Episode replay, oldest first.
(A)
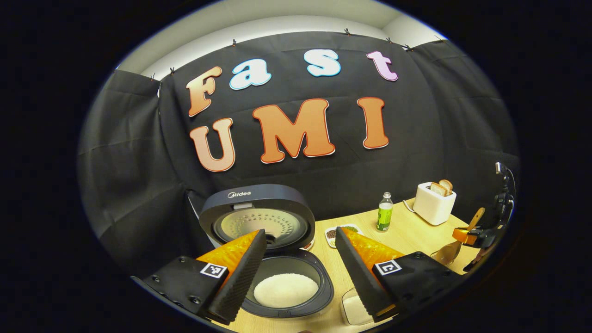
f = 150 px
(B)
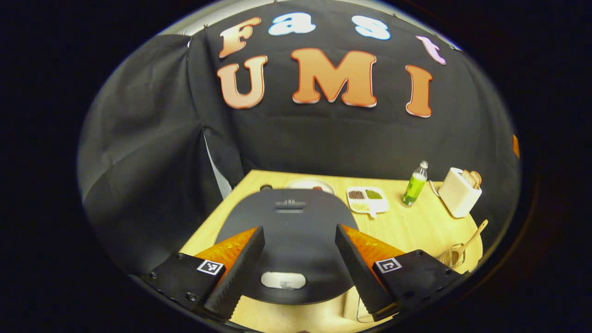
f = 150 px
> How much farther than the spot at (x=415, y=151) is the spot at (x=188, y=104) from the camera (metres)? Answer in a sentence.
It's 0.128 meters deeper.
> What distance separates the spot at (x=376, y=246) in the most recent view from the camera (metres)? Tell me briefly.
0.091 meters or so.
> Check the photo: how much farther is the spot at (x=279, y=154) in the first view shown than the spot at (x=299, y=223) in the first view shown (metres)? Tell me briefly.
0.440 meters farther.
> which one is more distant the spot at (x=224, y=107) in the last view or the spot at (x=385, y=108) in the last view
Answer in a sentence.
That's the spot at (x=224, y=107) in the last view.
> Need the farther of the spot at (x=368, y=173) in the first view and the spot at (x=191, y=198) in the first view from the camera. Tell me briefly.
Looks like the spot at (x=191, y=198) in the first view.
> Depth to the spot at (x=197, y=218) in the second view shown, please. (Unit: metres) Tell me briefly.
About 0.838 meters.
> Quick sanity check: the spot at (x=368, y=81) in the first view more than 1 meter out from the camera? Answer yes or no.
no
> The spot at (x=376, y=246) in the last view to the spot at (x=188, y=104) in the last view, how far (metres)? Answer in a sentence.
That's roughly 1.088 meters.
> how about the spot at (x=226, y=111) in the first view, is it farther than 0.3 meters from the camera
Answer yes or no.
yes
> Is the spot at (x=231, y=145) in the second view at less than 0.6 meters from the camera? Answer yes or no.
no
